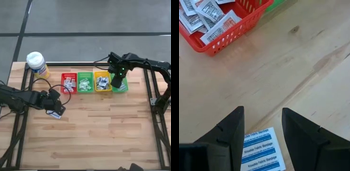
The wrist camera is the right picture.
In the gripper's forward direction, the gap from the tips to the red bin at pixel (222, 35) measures 8.5 centimeters.
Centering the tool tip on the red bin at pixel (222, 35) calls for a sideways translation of 4.3 centimeters to the left.
